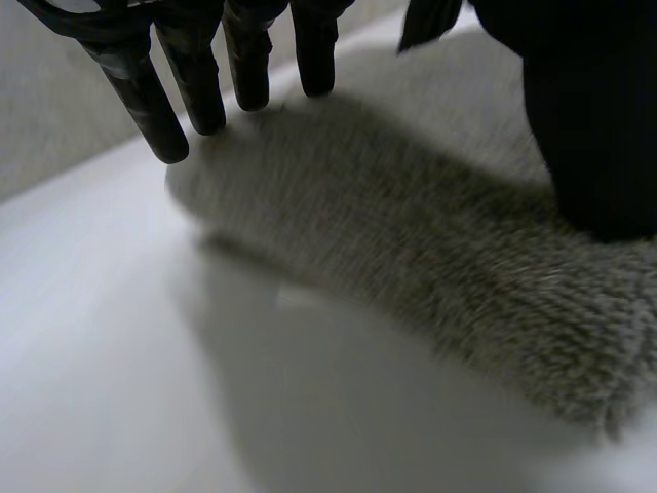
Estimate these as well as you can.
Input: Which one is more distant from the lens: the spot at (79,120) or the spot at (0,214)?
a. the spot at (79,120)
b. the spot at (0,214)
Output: a
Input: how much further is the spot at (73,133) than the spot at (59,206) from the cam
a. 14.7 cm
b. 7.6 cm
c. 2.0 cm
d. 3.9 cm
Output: a
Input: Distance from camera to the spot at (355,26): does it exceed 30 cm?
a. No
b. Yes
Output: b
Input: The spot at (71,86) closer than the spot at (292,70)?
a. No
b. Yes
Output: b
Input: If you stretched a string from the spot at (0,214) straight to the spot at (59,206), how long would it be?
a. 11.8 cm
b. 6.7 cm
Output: a
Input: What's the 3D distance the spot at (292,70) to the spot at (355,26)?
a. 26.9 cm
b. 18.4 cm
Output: b
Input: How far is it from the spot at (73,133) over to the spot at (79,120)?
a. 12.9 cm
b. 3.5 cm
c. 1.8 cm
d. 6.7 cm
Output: c
